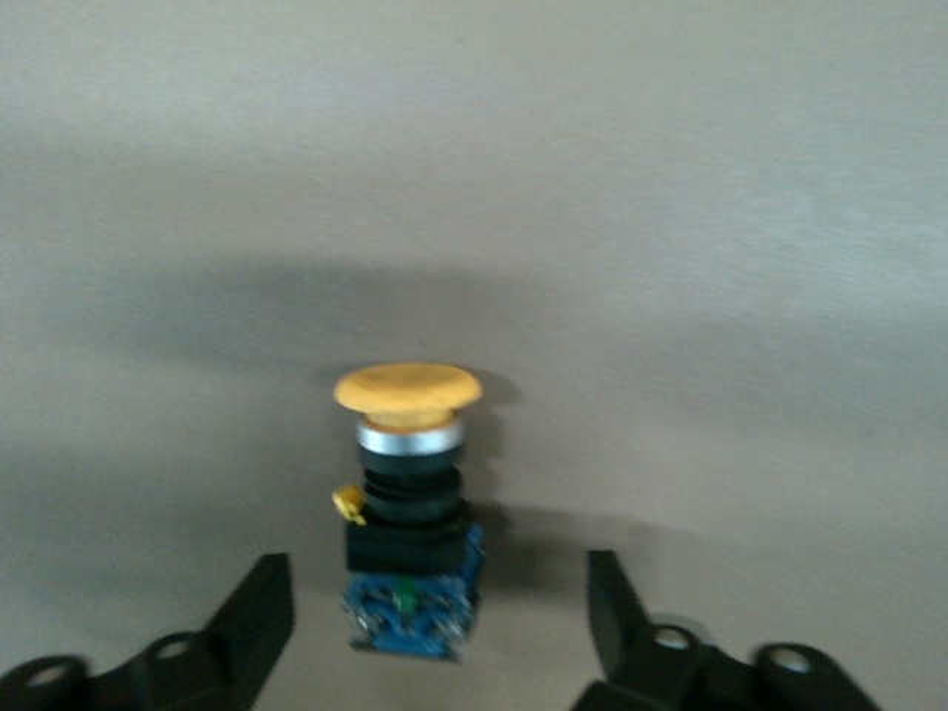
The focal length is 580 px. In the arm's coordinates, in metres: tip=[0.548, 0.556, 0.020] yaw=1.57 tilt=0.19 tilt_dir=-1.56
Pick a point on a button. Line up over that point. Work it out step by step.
Button: pixel (408, 496)
Where the gripper would land: (440, 566)
Offset right in the picture ~ -0.006 m
Offset up in the picture ~ 0.023 m
Picture right, in the arm's axes = (cos(yaw), sin(yaw)) = (cos(1.57), sin(1.57)) = (0.001, 1.000)
Picture up, in the arm's axes = (-sin(yaw), cos(yaw)) = (-1.000, 0.001)
Move = offset right * picture right + offset up * picture up = -0.006 * (0.001, 1.000) + 0.023 * (-1.000, 0.001) = (-0.023, -0.006) m
Goal = tip + move = (0.548, 0.556) + (-0.023, -0.006) = (0.525, 0.550) m
Distance to move = sqrt((-0.023)**2 + (-0.006)**2) = 0.024 m
Lined up to begin with (within 0.02 m)? 0.024 >= 0.02, so no
